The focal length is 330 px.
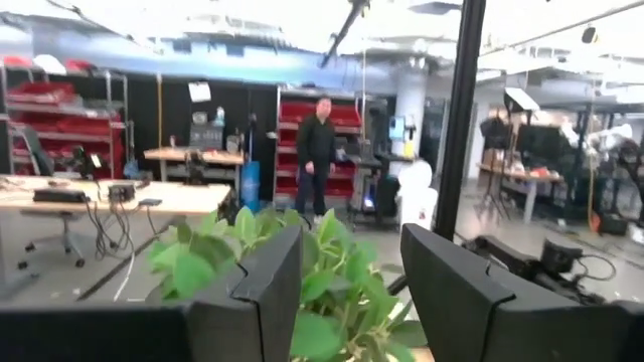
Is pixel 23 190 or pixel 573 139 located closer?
pixel 23 190

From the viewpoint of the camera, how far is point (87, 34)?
14.559 feet

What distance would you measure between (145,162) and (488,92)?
5.30 metres

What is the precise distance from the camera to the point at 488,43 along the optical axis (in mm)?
4555

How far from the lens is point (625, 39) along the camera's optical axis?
4.39 meters

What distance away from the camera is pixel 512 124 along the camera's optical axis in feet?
16.62

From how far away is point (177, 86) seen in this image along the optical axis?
4.66 m

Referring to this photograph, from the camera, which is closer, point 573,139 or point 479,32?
point 479,32

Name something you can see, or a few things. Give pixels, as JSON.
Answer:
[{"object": "person", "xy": [321, 151]}]

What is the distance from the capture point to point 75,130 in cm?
420.0

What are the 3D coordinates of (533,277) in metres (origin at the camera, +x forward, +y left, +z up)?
(0.749, -0.485, -0.216)

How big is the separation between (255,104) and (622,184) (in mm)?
5398

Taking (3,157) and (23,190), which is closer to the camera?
(23,190)

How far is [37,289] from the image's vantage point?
232.9 cm

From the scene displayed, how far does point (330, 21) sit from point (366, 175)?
2.07 metres

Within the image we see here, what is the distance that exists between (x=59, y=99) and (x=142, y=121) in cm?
96.6

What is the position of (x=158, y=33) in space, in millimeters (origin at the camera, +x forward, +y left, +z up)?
(4658, 2400, 2171)

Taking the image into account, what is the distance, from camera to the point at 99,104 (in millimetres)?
4416
